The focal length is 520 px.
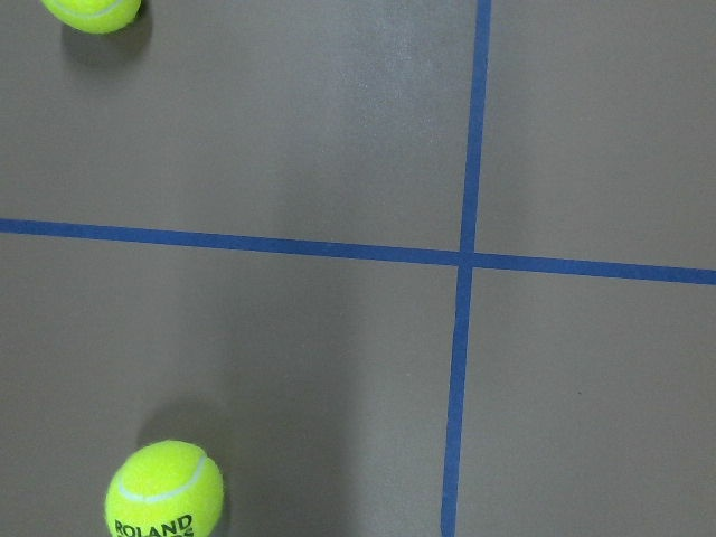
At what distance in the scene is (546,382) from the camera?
35.1cm

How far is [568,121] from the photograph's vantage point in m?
0.360

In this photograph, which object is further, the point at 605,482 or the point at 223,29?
the point at 223,29

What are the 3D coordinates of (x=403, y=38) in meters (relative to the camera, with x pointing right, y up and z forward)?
(0.032, 0.163, 0.369)

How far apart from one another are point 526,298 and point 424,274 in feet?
0.234

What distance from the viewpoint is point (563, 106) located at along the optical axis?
36.1 cm

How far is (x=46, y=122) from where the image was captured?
0.379 m

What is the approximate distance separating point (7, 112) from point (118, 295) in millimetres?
162

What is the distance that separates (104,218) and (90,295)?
57 mm

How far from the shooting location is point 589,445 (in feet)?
1.139

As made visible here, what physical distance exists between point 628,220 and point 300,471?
284 mm

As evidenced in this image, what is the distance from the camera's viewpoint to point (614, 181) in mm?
356

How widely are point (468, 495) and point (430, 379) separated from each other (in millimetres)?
81

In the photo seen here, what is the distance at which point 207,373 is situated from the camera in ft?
1.191

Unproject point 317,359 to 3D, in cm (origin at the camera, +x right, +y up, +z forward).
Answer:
(-2.9, -6.5, 36.0)

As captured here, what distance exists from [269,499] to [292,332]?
116mm

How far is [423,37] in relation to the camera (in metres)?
0.369

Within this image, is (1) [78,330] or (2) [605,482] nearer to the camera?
(2) [605,482]

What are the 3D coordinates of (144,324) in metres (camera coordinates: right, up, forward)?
(-0.152, -0.042, 0.367)

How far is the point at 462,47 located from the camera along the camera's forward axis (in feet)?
1.204
